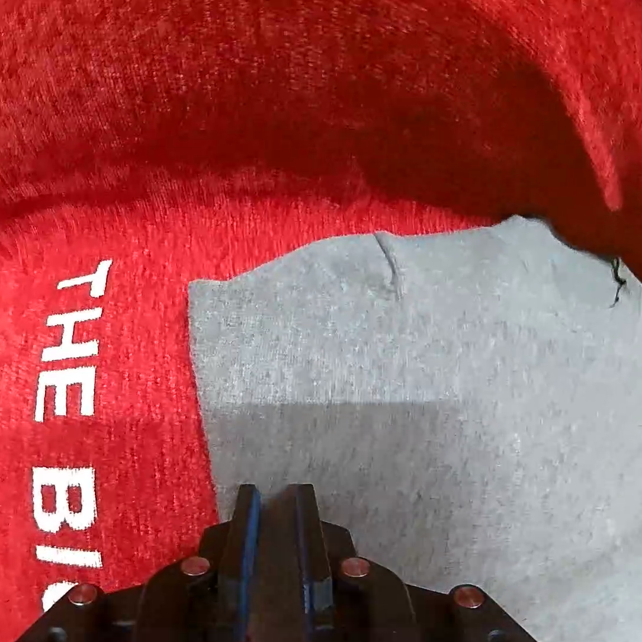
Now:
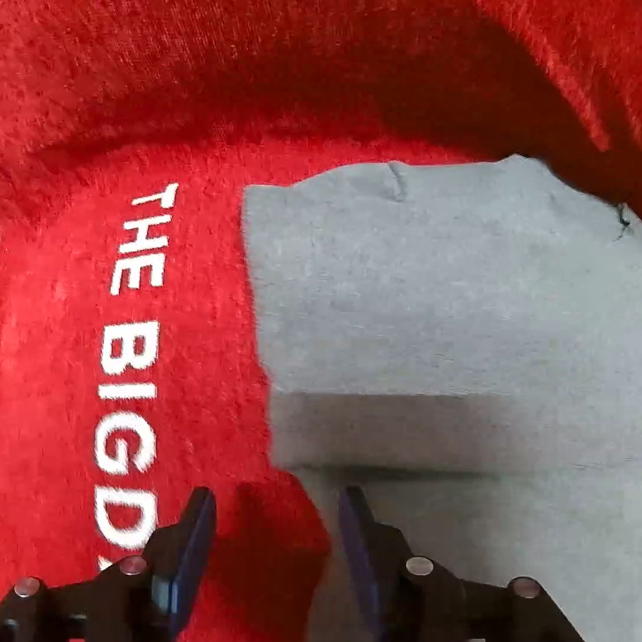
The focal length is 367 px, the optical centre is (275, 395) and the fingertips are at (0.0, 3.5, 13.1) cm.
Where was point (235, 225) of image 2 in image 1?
[180, 330]
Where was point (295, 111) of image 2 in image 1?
[256, 165]
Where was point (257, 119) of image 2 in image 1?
[208, 176]
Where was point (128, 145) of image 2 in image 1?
[53, 207]
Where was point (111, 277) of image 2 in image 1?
[35, 393]
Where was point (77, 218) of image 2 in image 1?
out of view
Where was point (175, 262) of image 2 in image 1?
[108, 380]
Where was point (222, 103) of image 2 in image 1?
[163, 156]
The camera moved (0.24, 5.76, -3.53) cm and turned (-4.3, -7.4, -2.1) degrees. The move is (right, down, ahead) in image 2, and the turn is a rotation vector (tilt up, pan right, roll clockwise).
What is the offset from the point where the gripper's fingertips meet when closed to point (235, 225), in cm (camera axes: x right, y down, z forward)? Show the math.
In image 1: (180, 330)
Lens distortion: too large to triangulate
Depth by eye ≈ 20.7 cm
Right of the camera ≈ -2.5 cm
Down from the camera ≈ -10.4 cm
Offset = (right, down, depth) - fingertips = (-2.5, -10.4, 20.7) - (0.0, 3.5, 13.1) = (-2.5, -13.9, 7.6) cm
Would the fingertips close on that exact spot? no
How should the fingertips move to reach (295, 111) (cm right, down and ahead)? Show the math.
In image 1: (256, 165)
Lens distortion: too large to triangulate
Depth by eye ≈ 19.4 cm
Right of the camera ≈ 1.3 cm
Down from the camera ≈ -19.3 cm
Offset = (right, down, depth) - fingertips = (1.3, -19.3, 19.4) - (0.0, 3.5, 13.1) = (1.3, -22.8, 6.3) cm
Would the fingertips close on that exact spot? no
